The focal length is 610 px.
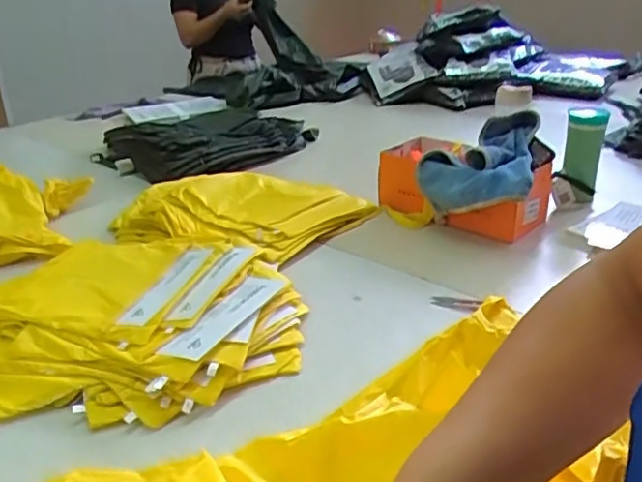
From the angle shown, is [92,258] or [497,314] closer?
[497,314]

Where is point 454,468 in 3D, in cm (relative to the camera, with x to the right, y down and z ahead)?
(6.9, 11.8, 31.6)

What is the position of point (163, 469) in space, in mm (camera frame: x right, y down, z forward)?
(-152, 221, 587)

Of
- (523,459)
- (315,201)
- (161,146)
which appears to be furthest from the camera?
(161,146)

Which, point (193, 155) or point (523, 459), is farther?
point (193, 155)

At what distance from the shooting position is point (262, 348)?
810 mm

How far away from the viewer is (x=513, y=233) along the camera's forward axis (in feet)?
3.914

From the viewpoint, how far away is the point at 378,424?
568mm

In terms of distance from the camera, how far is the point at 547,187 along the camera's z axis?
49.30 inches

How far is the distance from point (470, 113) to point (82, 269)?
2.000 meters

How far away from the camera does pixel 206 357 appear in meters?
0.742

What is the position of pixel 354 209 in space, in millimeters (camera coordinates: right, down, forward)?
(72, -68, 1316)

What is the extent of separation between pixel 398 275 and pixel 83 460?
1.945 ft

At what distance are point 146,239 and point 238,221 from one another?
0.579ft

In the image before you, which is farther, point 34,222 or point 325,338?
point 34,222

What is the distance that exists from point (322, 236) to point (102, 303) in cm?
46.0

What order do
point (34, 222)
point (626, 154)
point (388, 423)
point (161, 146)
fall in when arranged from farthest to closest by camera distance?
point (626, 154) > point (161, 146) > point (34, 222) > point (388, 423)

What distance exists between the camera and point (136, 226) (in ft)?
3.860

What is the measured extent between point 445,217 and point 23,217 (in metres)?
0.803

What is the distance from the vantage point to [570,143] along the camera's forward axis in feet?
4.501

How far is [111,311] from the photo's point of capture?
0.849 m

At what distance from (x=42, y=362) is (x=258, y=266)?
1.134 ft

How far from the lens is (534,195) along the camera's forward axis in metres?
1.196
